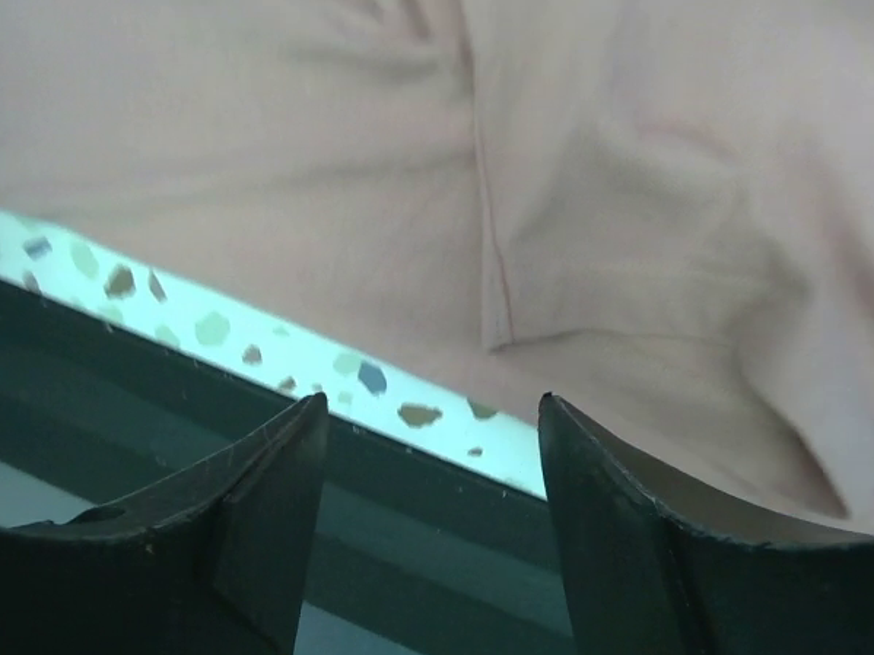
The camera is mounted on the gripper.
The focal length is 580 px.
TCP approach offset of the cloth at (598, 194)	9 cm.
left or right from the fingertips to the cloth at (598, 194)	Right.
